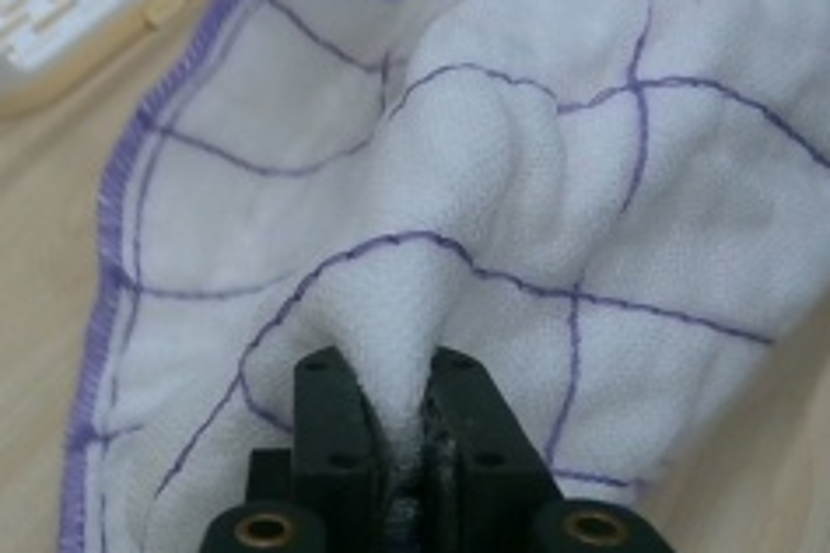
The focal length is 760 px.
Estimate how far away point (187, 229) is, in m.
0.202
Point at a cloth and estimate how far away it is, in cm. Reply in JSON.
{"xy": [541, 169], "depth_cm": 12.6}
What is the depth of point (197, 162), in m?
0.208
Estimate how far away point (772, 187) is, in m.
0.148
